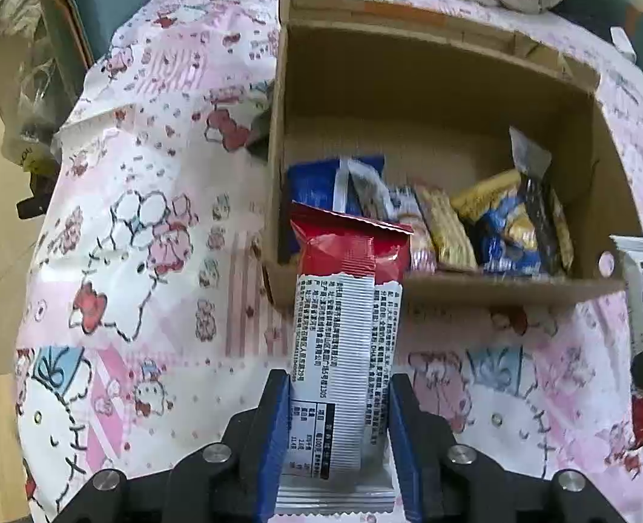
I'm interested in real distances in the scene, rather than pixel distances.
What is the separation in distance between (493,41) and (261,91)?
0.292 meters

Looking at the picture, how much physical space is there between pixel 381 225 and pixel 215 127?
0.279 meters

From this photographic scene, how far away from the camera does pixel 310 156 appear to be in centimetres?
30.6

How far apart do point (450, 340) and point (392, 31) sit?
232 mm

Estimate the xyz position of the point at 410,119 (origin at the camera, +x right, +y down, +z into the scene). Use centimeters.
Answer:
(8.0, -13.3, 32.1)

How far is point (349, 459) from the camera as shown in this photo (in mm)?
104

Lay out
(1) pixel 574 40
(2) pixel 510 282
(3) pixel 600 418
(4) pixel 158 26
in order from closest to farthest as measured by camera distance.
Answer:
(2) pixel 510 282
(3) pixel 600 418
(4) pixel 158 26
(1) pixel 574 40

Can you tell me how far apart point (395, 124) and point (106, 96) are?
0.351 meters

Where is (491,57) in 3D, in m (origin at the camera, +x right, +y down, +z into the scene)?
(0.130, -0.163, 0.239)

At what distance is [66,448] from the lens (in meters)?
0.182

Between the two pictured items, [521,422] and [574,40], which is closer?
[521,422]

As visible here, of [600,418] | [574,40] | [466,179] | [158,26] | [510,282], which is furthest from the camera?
[574,40]

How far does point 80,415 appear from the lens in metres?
0.198

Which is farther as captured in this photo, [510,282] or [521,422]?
[521,422]

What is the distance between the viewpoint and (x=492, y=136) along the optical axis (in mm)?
333

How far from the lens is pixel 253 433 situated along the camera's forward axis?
0.084 metres

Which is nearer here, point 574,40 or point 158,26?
point 158,26

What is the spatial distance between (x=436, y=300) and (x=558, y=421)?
14.2cm

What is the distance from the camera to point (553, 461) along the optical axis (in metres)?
0.207

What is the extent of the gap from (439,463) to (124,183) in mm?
335

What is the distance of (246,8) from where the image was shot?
0.504 m

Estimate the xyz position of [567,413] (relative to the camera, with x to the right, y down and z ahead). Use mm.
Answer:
(193, 116, 228)

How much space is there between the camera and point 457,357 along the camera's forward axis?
25.2 centimetres
